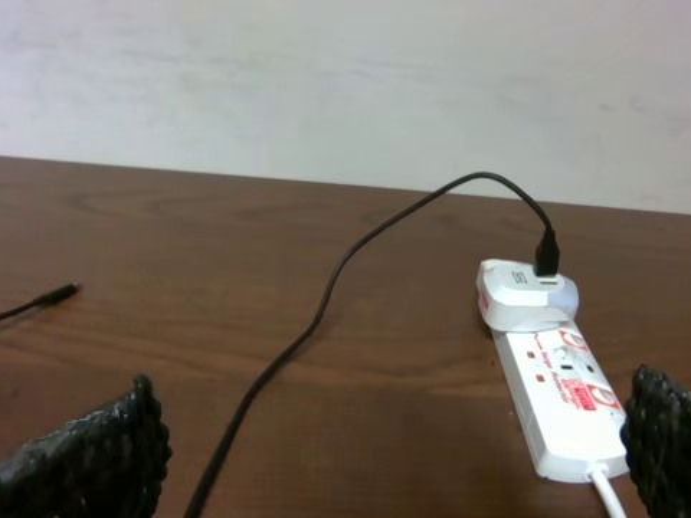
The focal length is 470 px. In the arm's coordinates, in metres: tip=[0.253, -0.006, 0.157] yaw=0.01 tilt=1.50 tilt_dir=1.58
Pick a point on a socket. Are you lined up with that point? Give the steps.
Socket: pixel (560, 382)
Spot straight below the gripper: below the image
Offset right in the image ≈ 0.123 m
Offset up in the image ≈ 0.162 m
Image right, in the arm's axes = (cos(yaw), sin(yaw)) = (cos(0.01), sin(0.01)) = (1.000, 0.010)
Image up, in the arm's axes = (-sin(yaw), cos(yaw)) = (-0.010, 1.000)
Move = offset right × image right + offset up × image up = 0.123 × (1.000, 0.010) + 0.162 × (-0.010, 1.000) = (0.121, 0.163) m
Target = tip + move = (0.253, -0.006) + (0.121, 0.163) = (0.374, 0.157) m
Distance to move = √(0.121² + 0.163²) = 0.203 m
Lined up (within 0.02 m)? 0.203 ≥ 0.02, so no
